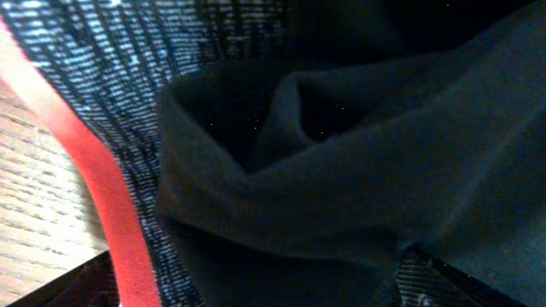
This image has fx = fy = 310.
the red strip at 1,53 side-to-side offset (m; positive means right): -0.06
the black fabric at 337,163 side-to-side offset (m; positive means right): 0.02
